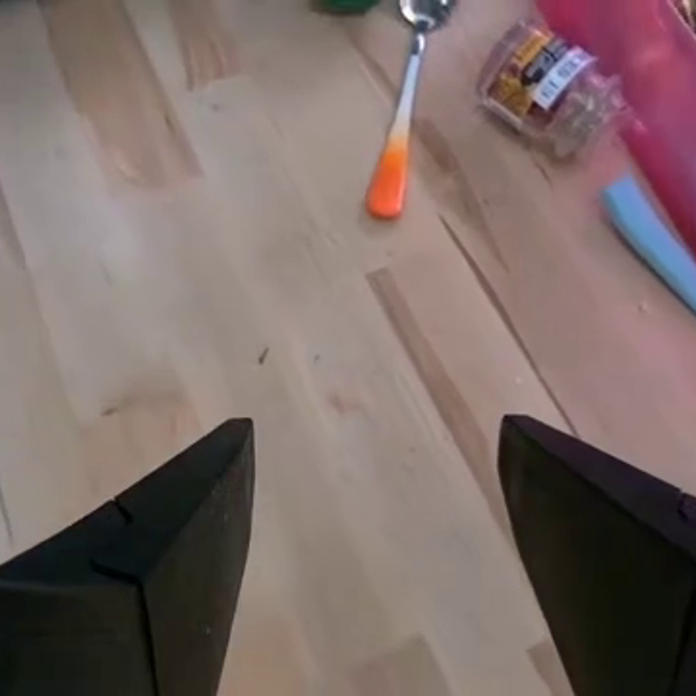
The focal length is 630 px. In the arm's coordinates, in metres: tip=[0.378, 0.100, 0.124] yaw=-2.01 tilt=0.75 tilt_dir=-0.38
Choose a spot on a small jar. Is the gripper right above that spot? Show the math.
Small jar: pixel (548, 89)
Where the gripper would land: (382, 532)
Error right in the picture ≈ 0.075 m
Error up in the picture ≈ 0.177 m
Picture right, in the arm's axes = (cos(yaw), sin(yaw)) = (cos(-2.01), sin(-2.01)) = (-0.425, -0.905)
Picture up, in the arm's axes = (-sin(yaw), cos(yaw)) = (0.905, -0.425)
Move = error right × picture right + error up × picture up = 0.075 × (-0.425, -0.905) + 0.177 × (0.905, -0.425) = (0.128, -0.143) m
Target = tip + move = (0.378, 0.100) + (0.128, -0.143) = (0.506, -0.043) m
Length of the move = √(0.128² + (-0.143)²) = 0.192 m
Lined up (within 0.02 m)? 0.192 ≥ 0.02, so no
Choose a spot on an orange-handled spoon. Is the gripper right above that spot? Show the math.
Orange-handled spoon: pixel (393, 165)
Where the gripper would land: (382, 532)
Error right in the picture ≈ 0.010 m
Error up in the picture ≈ 0.163 m
Picture right, in the arm's axes = (cos(yaw), sin(yaw)) = (cos(-2.01), sin(-2.01)) = (-0.425, -0.905)
Picture up, in the arm's axes = (-sin(yaw), cos(yaw)) = (0.905, -0.425)
Move = error right × picture right + error up × picture up = 0.010 × (-0.425, -0.905) + 0.163 × (0.905, -0.425) = (0.143, -0.078) m
Target = tip + move = (0.378, 0.100) + (0.143, -0.078) = (0.521, 0.022) m
Length of the move = √(0.143² + (-0.078)²) = 0.163 m
Lined up (within 0.02 m)? 0.163 ≥ 0.02, so no
